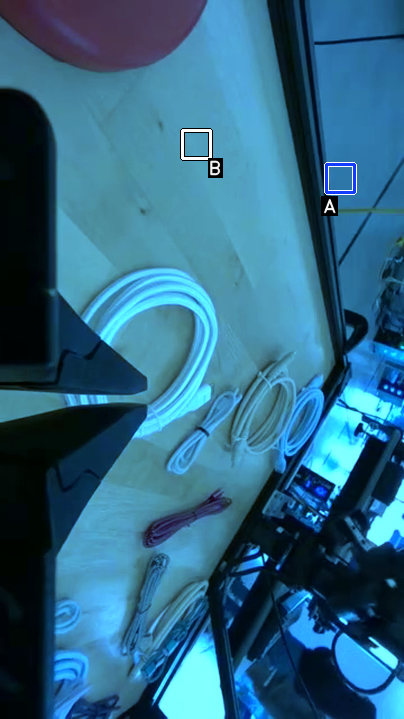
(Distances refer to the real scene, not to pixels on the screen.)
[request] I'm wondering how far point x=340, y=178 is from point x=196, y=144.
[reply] The vector from point x=196, y=144 to point x=340, y=178 has a length of 2638 millimetres.
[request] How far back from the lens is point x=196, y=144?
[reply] The depth of point x=196, y=144 is 261 millimetres.
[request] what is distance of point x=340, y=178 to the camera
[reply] Measured from the camera, point x=340, y=178 is 2454 millimetres away.
